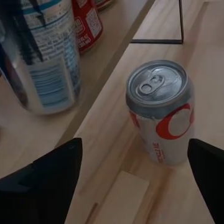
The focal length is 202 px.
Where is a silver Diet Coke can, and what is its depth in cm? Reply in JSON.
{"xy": [160, 112], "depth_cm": 17.0}
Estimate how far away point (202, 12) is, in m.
0.43
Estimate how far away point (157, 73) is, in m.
0.19
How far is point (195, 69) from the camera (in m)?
0.34
